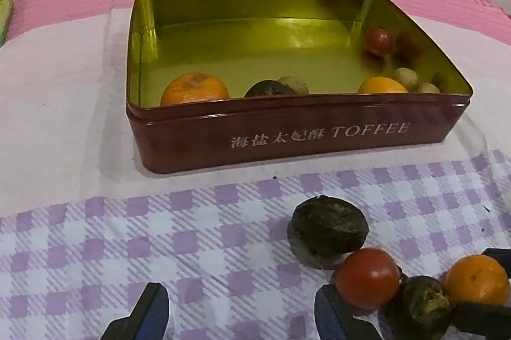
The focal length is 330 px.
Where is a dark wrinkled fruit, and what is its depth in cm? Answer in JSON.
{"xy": [327, 228], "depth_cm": 14.8}
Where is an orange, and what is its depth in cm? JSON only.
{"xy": [190, 88], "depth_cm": 17.8}
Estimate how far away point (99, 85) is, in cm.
22.6
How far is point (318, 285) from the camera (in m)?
0.160
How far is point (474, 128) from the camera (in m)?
0.218
